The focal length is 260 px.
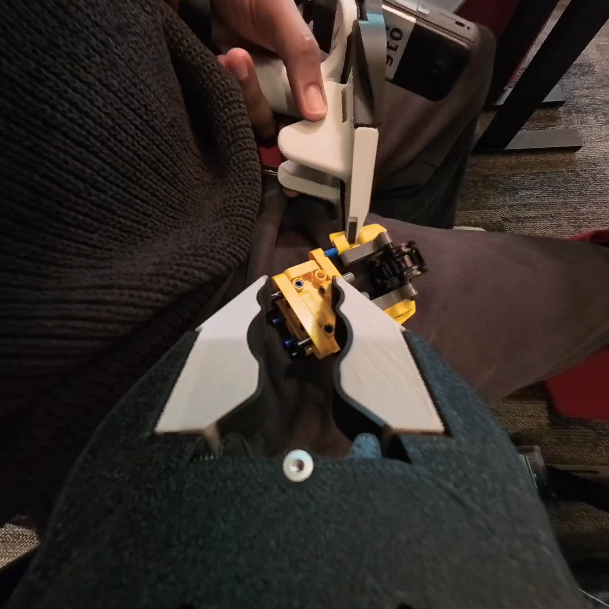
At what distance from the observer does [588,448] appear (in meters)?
0.66

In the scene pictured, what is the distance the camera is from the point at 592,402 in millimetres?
585

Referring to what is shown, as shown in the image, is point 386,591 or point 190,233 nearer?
point 386,591

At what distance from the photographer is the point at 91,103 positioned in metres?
0.10

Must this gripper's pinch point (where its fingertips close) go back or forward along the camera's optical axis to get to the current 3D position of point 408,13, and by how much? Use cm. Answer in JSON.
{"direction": "forward", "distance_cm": 2.4}

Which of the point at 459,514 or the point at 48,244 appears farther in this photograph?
the point at 48,244

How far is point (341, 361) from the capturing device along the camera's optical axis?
0.08 metres

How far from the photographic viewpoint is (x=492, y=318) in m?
0.18

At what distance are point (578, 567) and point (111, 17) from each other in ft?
3.60

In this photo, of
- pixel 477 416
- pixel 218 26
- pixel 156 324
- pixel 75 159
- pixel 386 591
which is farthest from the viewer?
pixel 218 26

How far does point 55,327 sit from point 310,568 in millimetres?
119

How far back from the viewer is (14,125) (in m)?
0.08

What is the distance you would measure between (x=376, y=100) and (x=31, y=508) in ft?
0.97

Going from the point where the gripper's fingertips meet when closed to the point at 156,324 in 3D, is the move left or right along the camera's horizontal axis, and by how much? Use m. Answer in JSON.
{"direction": "left", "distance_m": 0.073}

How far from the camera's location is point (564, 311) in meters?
0.18

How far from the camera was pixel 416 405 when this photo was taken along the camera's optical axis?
0.07 meters

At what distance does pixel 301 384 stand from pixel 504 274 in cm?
16.5

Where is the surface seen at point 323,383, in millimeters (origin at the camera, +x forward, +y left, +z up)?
(161, -12, -50)

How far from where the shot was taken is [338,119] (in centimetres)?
16.2

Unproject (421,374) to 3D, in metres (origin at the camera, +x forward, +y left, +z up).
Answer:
(0.077, -0.035, -0.021)

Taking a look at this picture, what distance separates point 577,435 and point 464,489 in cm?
97.2

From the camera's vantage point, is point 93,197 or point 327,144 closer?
point 93,197

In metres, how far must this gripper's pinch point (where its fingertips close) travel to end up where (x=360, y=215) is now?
0.06

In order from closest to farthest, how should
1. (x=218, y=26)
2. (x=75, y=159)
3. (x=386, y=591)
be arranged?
(x=386, y=591), (x=75, y=159), (x=218, y=26)

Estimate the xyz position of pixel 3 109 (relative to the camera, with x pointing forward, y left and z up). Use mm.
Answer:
(81, 95, 62)

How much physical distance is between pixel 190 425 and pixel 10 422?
0.11 metres

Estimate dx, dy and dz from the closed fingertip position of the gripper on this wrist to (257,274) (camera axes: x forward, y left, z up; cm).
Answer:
(1.7, 3.1, 0.5)
